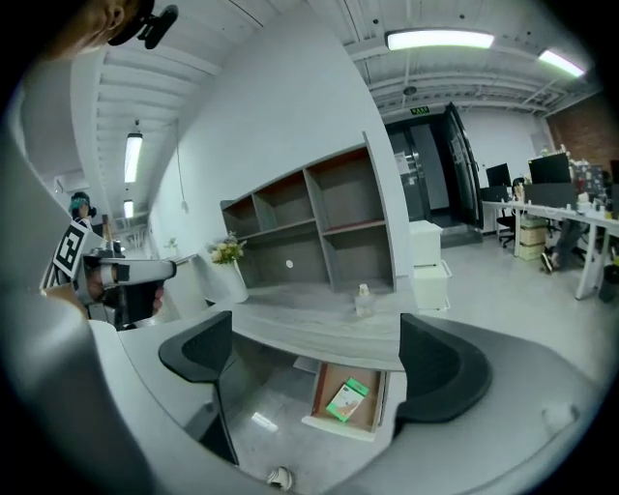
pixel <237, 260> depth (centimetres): 86
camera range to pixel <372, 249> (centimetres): 61
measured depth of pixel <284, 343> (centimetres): 38
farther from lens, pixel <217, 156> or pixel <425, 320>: pixel <217, 156>
